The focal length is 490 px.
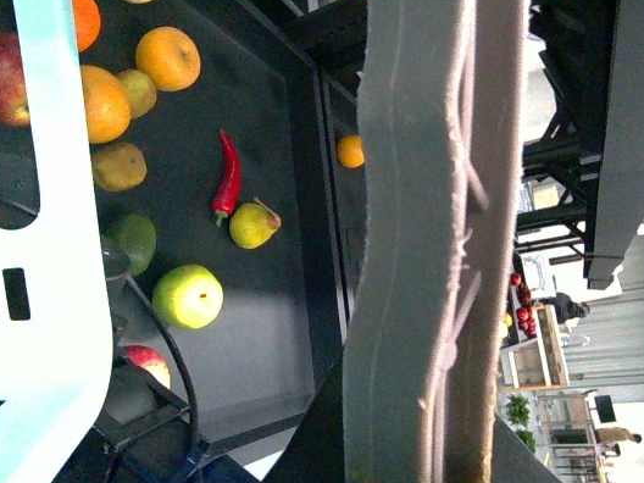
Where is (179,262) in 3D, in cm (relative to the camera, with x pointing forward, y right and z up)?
(65.9, -19.0, -2.9)

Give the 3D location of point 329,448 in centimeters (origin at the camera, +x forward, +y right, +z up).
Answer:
(6.8, 0.1, -2.9)

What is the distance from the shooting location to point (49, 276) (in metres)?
0.222

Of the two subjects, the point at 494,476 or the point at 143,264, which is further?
the point at 143,264

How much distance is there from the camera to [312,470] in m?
0.065

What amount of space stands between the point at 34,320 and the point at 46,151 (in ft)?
0.255

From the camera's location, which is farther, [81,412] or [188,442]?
[188,442]

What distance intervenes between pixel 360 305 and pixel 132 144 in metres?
0.581

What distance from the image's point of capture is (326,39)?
0.986m

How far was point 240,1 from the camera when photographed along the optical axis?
2.695ft

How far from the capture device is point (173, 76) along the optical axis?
649 mm

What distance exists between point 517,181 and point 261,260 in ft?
2.531

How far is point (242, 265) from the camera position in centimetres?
77.5

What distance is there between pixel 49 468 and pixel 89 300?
0.227 ft

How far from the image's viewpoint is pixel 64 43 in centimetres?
20.5

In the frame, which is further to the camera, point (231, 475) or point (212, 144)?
point (212, 144)

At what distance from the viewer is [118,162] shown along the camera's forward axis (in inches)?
22.08
